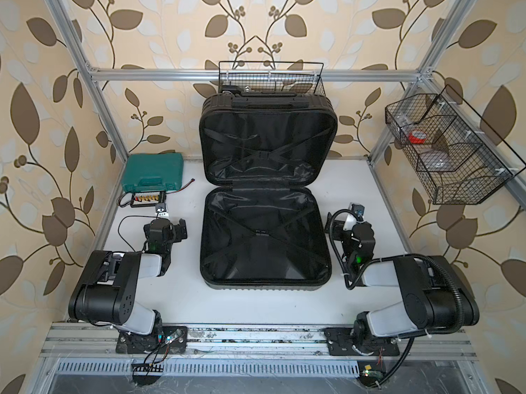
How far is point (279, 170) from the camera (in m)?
1.045
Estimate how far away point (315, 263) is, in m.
0.887
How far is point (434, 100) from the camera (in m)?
0.845
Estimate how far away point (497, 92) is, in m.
0.686
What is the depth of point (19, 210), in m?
0.654
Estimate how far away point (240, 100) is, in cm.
74.0
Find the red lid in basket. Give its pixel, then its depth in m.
(418, 137), 0.827 m
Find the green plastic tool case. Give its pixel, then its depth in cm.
(143, 172), 113.3 cm
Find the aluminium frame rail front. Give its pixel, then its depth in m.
(214, 351), 0.743 m
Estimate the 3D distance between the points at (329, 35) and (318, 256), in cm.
72.6
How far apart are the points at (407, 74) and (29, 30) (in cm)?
120.5
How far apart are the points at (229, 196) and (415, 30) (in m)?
0.835
